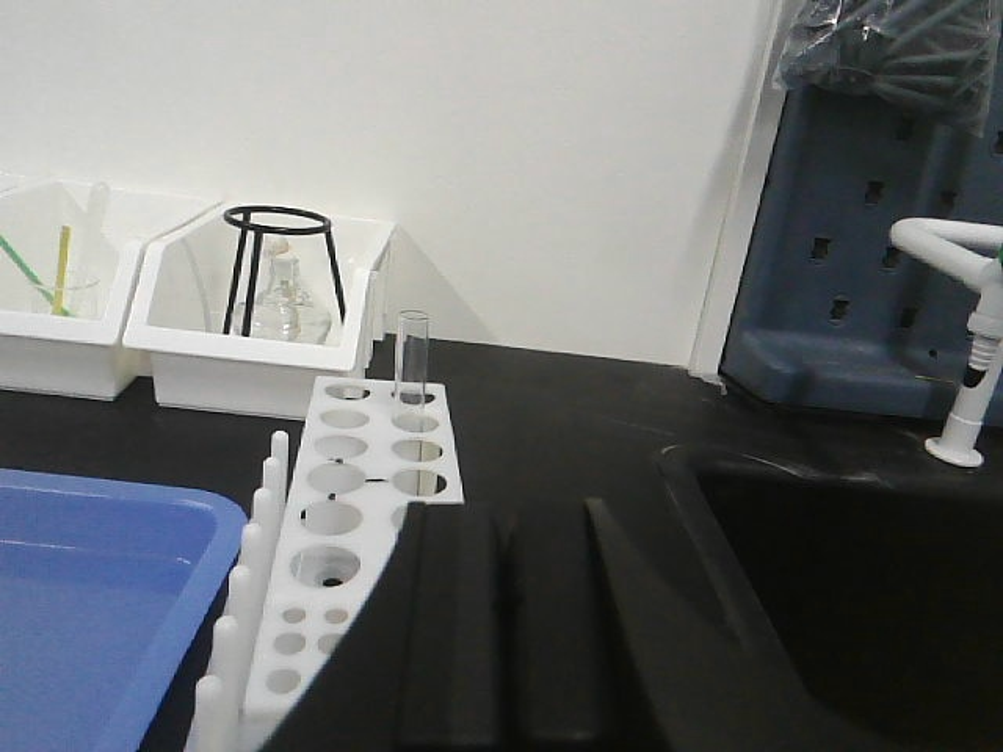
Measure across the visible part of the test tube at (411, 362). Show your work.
Physical size: about 5.9 cm
Edge pixels: (409, 430), (413, 311)
Apparent size = sqrt((413 - 409)^2 + (430 - 311)^2) = 119 px
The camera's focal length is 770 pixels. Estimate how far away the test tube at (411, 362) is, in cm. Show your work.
Distance from the camera = focal length * physical size / apparent size = 770 * 5.9 / 119 = 38.2 cm
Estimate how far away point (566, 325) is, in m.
0.78
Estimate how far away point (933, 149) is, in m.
0.70
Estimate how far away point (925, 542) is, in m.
0.62
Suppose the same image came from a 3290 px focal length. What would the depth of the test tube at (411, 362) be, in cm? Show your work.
Distance from the camera = focal length * physical size / apparent size = 3290 * 5.9 / 119 = 163.1 cm
